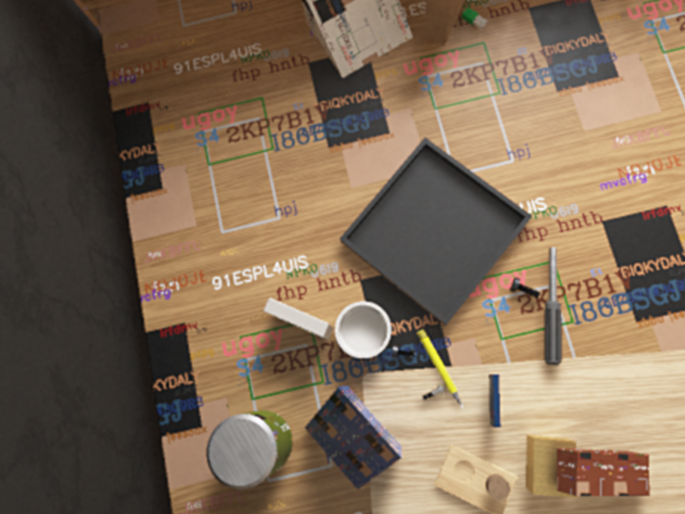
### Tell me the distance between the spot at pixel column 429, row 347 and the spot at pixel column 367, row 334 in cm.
8 centimeters

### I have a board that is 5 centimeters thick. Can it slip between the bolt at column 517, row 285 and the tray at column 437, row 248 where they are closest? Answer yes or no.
No

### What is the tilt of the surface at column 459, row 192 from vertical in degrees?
90°

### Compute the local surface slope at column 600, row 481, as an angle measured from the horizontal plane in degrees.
32°

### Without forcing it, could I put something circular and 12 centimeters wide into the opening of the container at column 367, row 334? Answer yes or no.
No

